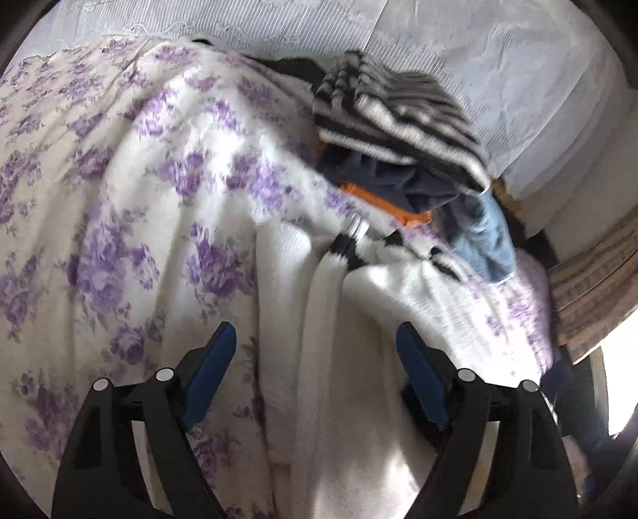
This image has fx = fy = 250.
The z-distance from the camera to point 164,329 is 10.4 cm.
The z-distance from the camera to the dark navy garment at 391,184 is 24.7 cm.
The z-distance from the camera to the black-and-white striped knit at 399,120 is 18.5 cm.
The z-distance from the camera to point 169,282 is 11.6 cm.
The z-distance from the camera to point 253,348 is 12.9 cm.
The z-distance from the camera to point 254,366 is 12.4 cm.
